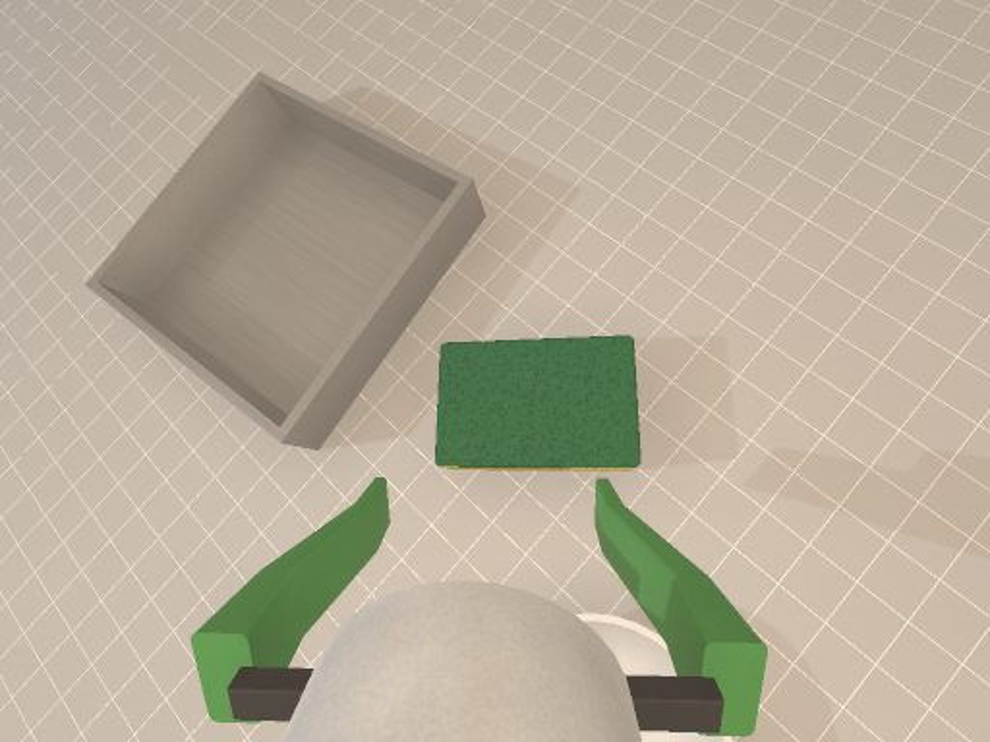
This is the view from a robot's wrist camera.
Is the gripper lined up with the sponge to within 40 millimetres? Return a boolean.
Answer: true
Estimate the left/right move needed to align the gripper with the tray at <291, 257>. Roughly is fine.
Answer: left by 137 millimetres
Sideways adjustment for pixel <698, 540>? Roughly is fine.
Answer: right by 97 millimetres
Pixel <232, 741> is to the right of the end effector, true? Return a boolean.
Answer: false
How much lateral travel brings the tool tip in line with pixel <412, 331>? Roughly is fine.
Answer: left by 53 millimetres
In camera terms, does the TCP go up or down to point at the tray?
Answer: up
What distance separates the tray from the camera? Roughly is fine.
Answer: 313 millimetres
